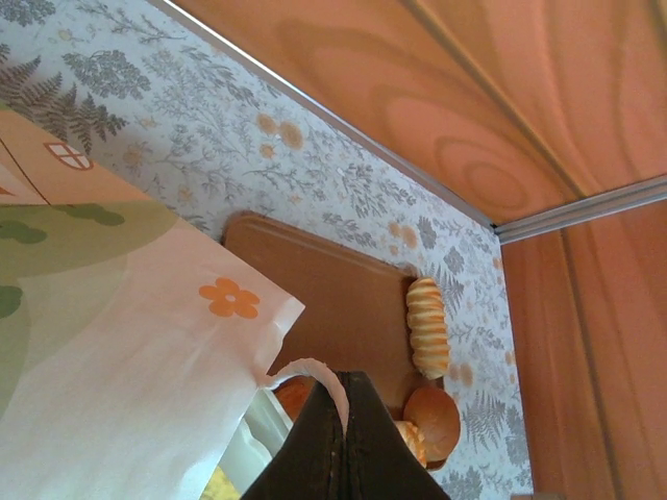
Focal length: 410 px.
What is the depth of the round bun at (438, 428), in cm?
51.0
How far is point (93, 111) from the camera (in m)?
0.363
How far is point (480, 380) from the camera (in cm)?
71.0
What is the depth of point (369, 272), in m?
0.570
